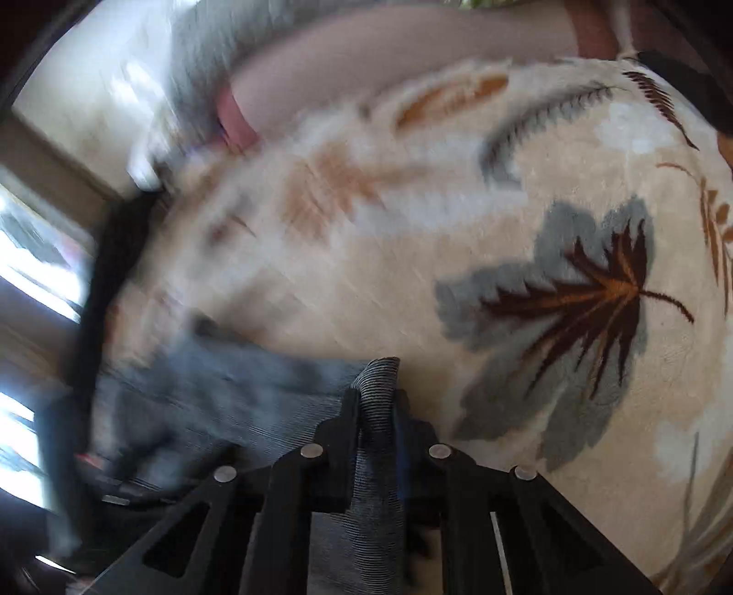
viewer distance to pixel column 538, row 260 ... 5 inches
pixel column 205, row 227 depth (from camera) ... 14 inches
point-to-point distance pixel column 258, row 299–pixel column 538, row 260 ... 8 inches
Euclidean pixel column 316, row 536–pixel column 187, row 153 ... 30 inches
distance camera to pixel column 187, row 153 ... 19 inches
